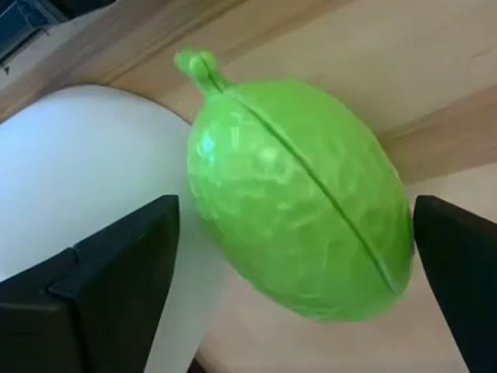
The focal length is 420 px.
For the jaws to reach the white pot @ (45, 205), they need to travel 6.3 cm left, 0.8 cm up and 0.8 cm back.
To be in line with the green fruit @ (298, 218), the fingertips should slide 0.3 cm left.
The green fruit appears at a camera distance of 8.9 cm.
